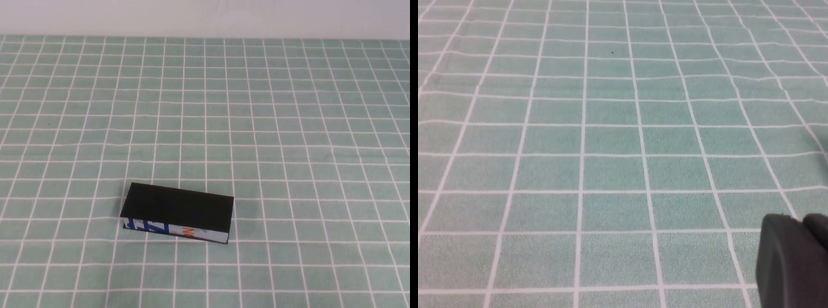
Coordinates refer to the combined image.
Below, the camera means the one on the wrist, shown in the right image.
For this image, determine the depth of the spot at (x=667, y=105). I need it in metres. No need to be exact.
0.38
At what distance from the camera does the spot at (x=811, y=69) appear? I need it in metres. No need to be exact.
0.44
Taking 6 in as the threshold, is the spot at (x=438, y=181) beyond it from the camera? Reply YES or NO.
YES
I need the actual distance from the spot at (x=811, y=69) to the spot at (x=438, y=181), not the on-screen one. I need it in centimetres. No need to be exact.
36
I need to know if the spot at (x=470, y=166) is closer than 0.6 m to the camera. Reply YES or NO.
YES
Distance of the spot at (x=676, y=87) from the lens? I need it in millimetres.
404
